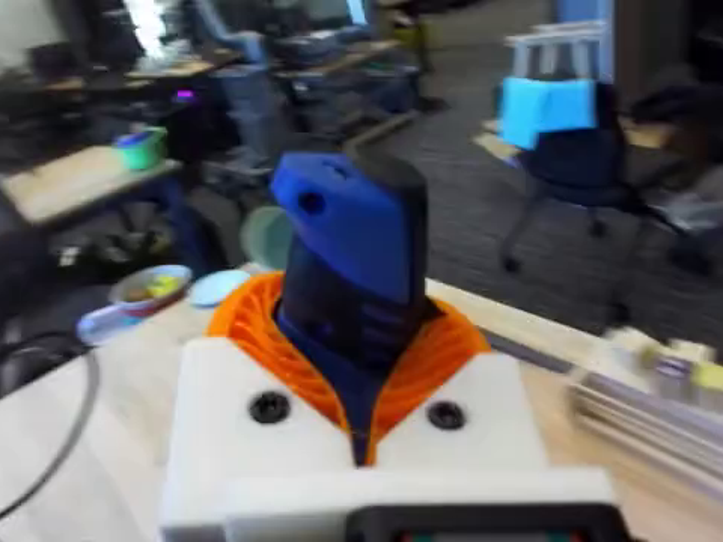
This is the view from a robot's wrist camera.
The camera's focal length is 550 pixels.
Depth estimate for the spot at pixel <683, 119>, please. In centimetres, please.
258.7

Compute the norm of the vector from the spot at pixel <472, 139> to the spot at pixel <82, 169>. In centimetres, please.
293.2

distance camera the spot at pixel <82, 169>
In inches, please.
101.9

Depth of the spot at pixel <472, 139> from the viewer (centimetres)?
442.2

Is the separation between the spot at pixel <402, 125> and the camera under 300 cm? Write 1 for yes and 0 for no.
0

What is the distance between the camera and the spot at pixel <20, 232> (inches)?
80.8

